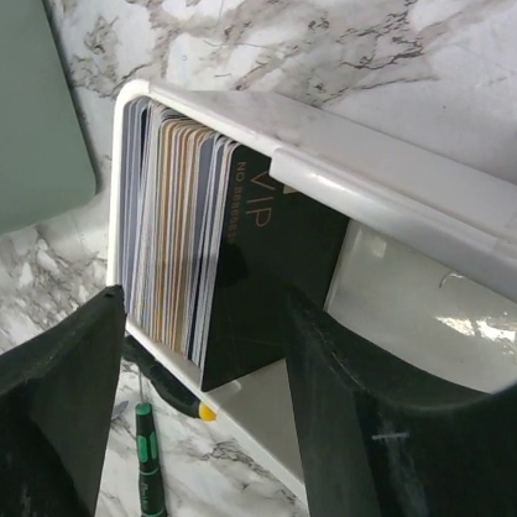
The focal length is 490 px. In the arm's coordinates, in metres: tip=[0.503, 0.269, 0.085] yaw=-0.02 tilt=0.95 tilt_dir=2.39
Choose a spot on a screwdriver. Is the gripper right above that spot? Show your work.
Screwdriver: at (151, 481)
Spot straight below the gripper: (205, 297)
Gap right in the image ≈ -0.129 m
Gap up in the image ≈ -0.198 m
Image right, in the arm's axes = (cos(yaw), sin(yaw)) = (cos(-0.02), sin(-0.02)) = (1.000, -0.020)
Image up, in the arm's axes = (-sin(yaw), cos(yaw)) = (0.020, 1.000)
Move = gap right * image right + gap up * image up = -0.129 * (1.000, -0.020) + (-0.198) * (0.020, 1.000) = (-0.133, -0.195) m
New position = tip + move = (0.503, 0.269) + (-0.133, -0.195) = (0.370, 0.074) m
Length of the move = sqrt((-0.133)^2 + (-0.195)^2) = 0.236 m
Lined up (within 0.02 m)? 0.236 >= 0.02, so no
